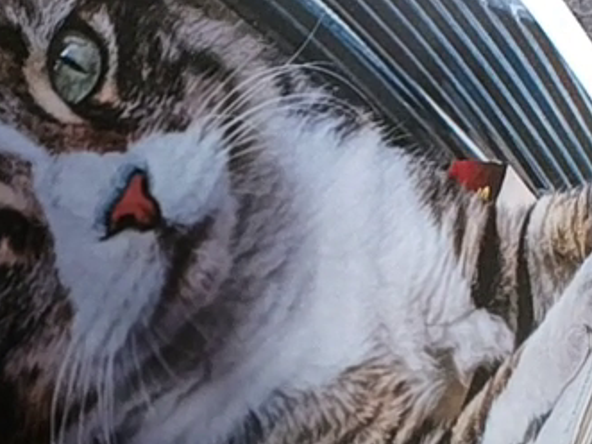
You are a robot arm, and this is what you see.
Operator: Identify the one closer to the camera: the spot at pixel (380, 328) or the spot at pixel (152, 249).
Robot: the spot at pixel (152, 249)
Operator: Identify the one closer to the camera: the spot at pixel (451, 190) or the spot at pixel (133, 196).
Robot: the spot at pixel (133, 196)
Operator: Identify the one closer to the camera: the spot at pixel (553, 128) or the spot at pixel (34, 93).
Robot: the spot at pixel (34, 93)
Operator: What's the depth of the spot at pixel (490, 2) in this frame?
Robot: 149mm
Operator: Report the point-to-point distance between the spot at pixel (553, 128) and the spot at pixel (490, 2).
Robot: 40mm
